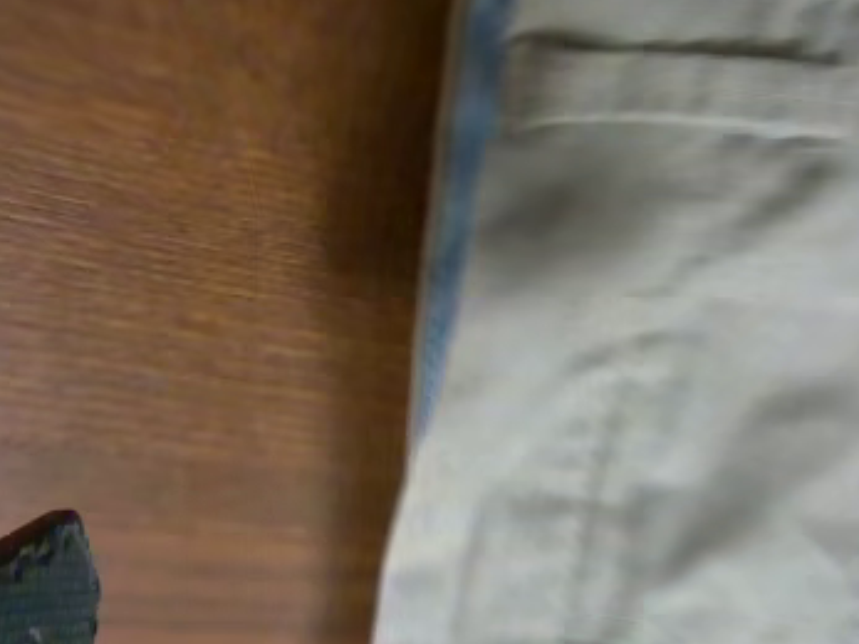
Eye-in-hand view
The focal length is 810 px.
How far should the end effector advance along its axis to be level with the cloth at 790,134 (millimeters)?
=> 61 millimeters
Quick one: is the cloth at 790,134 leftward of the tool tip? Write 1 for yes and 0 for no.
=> 0
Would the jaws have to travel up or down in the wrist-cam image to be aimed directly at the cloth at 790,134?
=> Up
